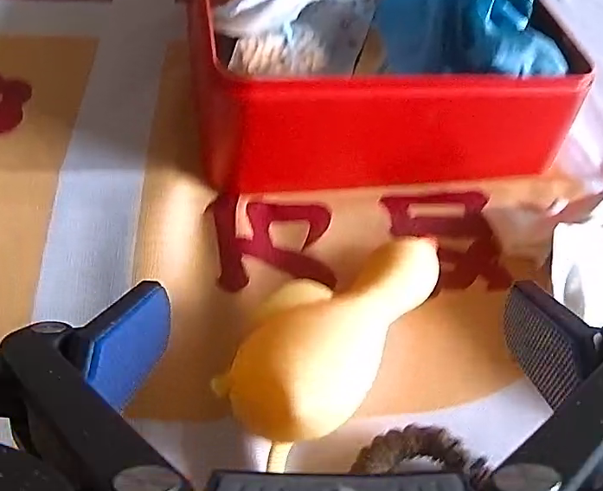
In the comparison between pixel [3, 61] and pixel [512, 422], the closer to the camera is pixel [512, 422].
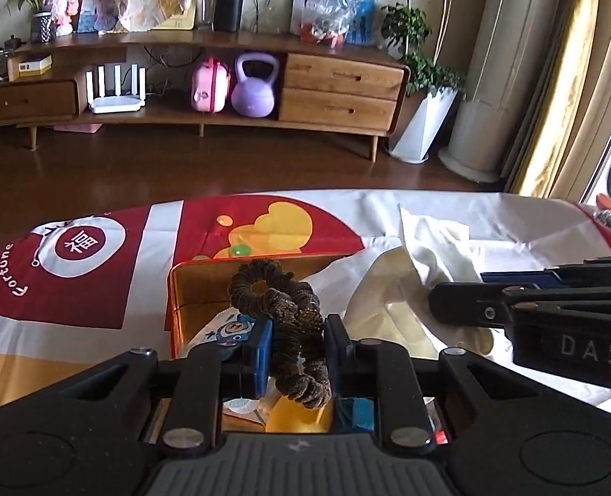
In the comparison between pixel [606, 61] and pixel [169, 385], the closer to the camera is pixel [169, 385].
